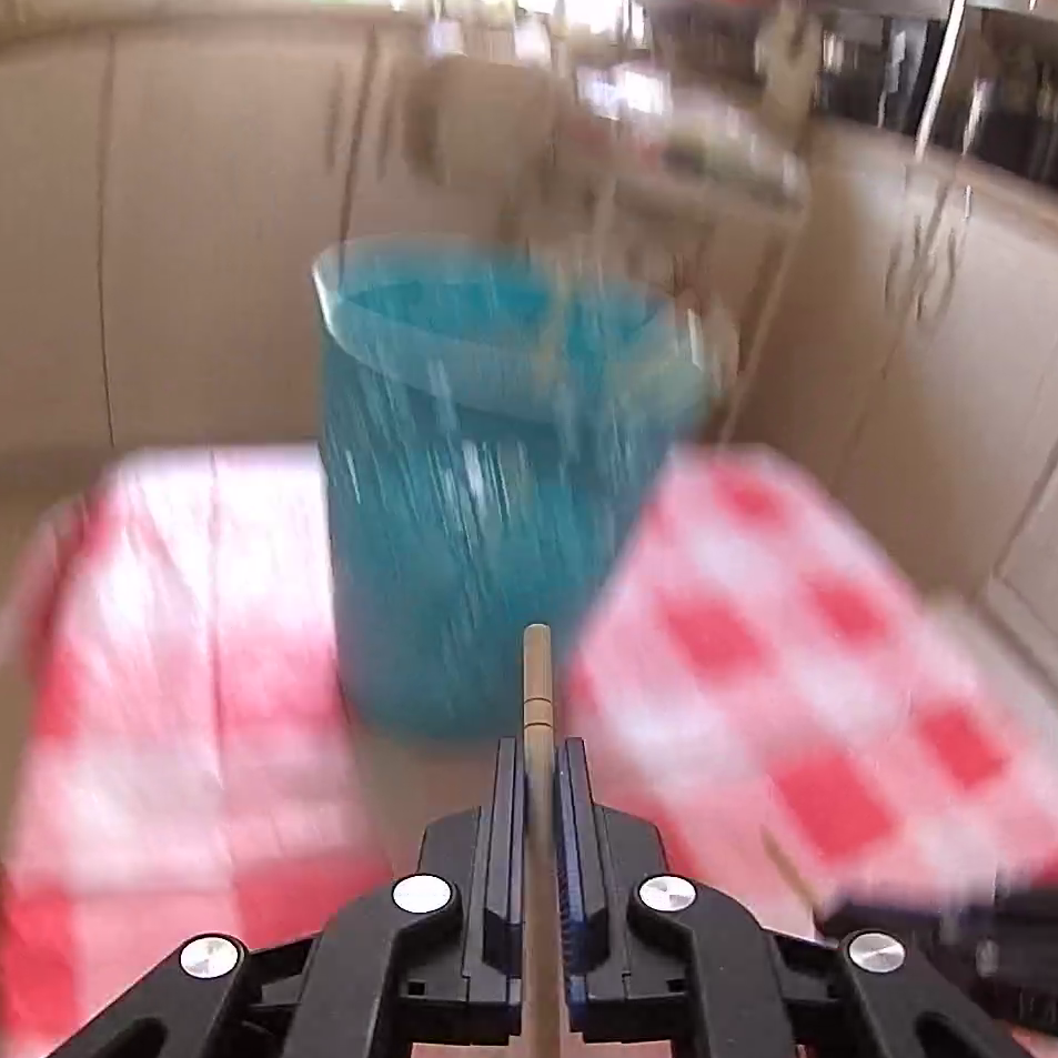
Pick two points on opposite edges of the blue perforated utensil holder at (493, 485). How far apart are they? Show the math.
True size: about 10.2 cm
Edge pixels: (324, 495), (655, 482)
Apparent size = sqrt((655 - 324)^2 + (495 - 482)^2) = 331 px
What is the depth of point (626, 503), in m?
0.199
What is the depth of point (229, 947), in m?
0.065
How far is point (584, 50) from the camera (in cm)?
76.2
